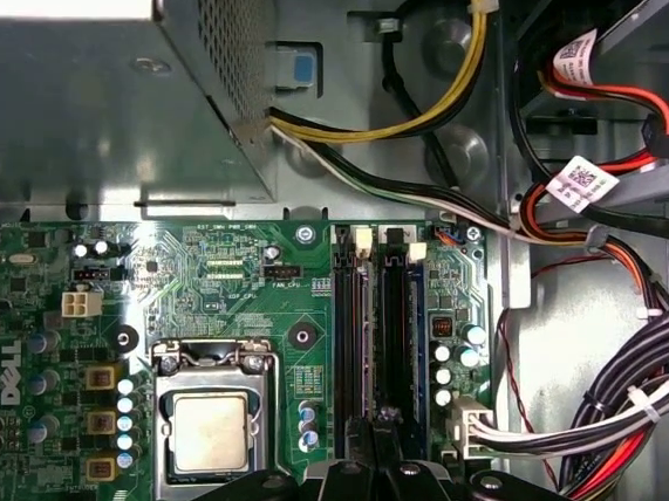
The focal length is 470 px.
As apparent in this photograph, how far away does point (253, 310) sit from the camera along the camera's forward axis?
0.650 feet

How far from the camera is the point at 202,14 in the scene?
0.265ft

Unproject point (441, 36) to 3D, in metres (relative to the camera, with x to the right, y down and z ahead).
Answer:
(0.050, -0.101, 0.219)

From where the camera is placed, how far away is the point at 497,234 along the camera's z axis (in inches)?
8.24

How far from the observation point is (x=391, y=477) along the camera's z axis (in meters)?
0.102

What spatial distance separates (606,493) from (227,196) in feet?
0.562

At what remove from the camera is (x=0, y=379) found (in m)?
0.193

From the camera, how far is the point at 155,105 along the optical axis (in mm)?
89

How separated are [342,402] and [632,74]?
0.163m

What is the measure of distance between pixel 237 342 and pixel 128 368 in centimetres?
4.6

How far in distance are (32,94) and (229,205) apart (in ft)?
0.401

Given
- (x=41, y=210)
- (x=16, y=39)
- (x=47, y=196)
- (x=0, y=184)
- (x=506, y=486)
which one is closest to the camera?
(x=16, y=39)

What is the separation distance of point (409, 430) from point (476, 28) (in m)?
0.149

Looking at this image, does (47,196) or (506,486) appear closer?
(506,486)

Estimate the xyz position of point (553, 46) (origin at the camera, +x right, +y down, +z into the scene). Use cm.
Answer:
(7.5, -7.0, 15.7)

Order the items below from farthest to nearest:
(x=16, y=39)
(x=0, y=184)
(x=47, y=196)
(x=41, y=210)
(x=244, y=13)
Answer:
(x=41, y=210), (x=47, y=196), (x=0, y=184), (x=244, y=13), (x=16, y=39)

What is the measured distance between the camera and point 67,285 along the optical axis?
0.196 m

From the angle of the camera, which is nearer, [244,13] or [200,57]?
[200,57]

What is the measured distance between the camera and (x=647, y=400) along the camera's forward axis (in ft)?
0.473

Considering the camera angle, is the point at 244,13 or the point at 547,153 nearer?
the point at 244,13

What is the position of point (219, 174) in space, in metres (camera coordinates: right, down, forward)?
(-0.037, -0.024, 0.151)

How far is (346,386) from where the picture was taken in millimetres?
186

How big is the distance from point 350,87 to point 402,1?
48mm
